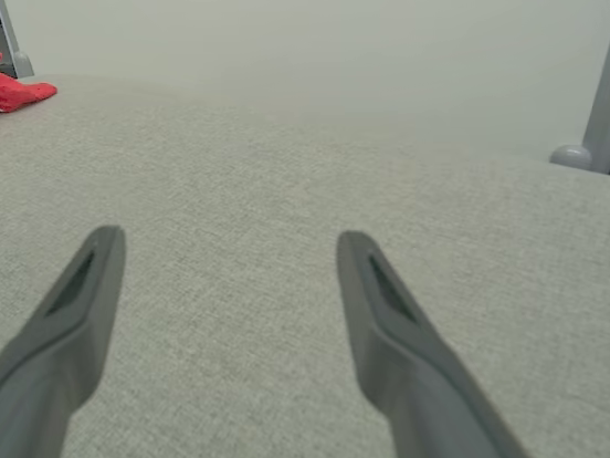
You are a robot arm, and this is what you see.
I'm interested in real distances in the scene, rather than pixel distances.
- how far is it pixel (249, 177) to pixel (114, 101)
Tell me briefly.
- The 3D distance between pixel (249, 177) and pixel (114, 101) comes to 0.207 m.
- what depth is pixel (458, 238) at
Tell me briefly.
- Pixel (458, 238) sits 0.279 m from the camera.
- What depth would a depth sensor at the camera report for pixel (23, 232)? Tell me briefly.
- The z-distance from the camera to pixel (23, 232) is 0.283 m.
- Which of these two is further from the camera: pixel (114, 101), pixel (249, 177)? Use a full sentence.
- Depth comparison of pixel (114, 101) and pixel (249, 177): the farther is pixel (114, 101).
